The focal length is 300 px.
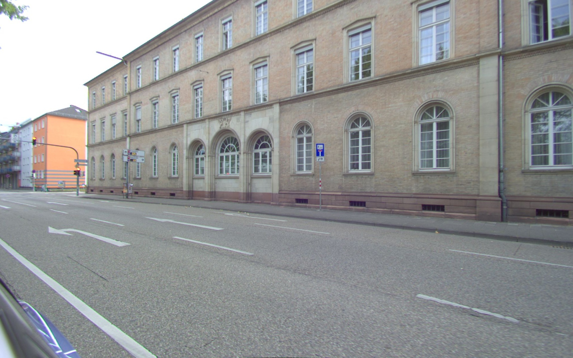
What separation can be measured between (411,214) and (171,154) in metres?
19.6

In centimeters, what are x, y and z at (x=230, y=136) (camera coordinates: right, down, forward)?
(-354, -279, 2041)

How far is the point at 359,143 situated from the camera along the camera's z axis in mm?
14487

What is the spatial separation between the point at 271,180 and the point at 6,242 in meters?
12.3

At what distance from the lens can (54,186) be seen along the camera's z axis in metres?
48.9

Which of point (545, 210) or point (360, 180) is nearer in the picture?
point (545, 210)

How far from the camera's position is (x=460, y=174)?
11.3 m

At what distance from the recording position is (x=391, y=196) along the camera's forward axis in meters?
12.9

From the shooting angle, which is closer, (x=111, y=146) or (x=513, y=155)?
(x=513, y=155)

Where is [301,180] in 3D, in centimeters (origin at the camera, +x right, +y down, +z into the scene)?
(103, 16, 1604)

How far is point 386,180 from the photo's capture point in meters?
13.1

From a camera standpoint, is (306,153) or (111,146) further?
(111,146)

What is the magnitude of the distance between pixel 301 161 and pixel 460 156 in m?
7.88

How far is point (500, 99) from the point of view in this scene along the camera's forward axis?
10.7 metres

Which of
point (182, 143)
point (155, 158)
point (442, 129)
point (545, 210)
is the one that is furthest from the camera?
point (155, 158)

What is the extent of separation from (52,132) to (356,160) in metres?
53.9

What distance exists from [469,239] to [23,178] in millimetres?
76701

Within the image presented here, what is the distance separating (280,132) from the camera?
17049 millimetres

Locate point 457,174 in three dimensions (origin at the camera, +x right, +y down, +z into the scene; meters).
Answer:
(6.71, -0.13, 11.34)

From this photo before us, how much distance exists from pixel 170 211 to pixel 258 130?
22.3 feet

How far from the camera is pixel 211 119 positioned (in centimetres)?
2114

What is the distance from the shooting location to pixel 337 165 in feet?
48.0

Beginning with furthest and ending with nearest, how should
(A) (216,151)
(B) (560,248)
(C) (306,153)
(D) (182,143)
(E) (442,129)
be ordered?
1. (D) (182,143)
2. (A) (216,151)
3. (C) (306,153)
4. (E) (442,129)
5. (B) (560,248)
